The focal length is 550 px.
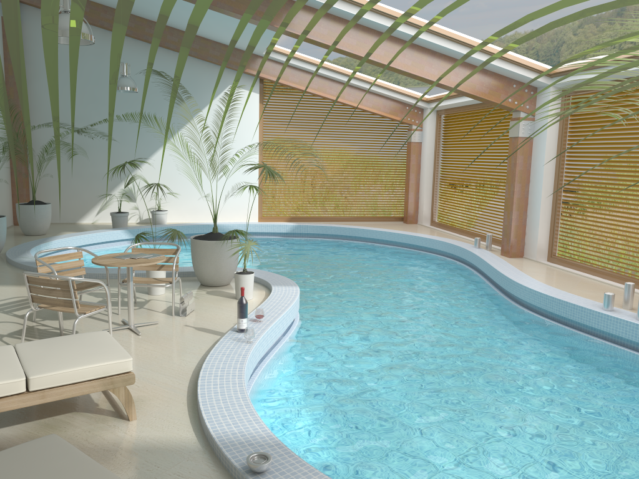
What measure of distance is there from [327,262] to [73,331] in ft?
21.0

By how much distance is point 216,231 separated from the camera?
747cm

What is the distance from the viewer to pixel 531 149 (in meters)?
9.94

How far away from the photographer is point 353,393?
4796 millimetres

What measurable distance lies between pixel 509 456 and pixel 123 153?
11877 millimetres

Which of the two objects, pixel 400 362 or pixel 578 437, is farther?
pixel 400 362

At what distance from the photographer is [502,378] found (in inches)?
205

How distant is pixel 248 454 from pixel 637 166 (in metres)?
7.52

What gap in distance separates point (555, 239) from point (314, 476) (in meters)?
8.07

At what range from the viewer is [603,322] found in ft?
20.8

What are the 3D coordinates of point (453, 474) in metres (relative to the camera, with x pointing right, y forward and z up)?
(0.88, 3.61, -1.53)

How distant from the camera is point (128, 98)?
43.4ft

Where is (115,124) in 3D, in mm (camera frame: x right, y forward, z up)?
(-4896, 13256, 2758)

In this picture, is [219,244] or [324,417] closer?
[324,417]

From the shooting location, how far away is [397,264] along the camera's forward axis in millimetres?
10617

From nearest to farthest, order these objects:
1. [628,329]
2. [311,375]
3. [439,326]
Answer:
[311,375]
[628,329]
[439,326]

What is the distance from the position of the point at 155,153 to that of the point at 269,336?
9342 mm

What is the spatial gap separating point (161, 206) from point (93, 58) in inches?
148

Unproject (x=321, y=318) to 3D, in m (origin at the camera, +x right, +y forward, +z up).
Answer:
(0.02, 7.00, -1.00)

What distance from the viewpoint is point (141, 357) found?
483 cm

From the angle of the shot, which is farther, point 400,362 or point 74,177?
point 74,177

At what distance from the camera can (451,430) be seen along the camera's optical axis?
4.19 meters

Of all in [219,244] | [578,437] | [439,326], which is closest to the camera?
[578,437]
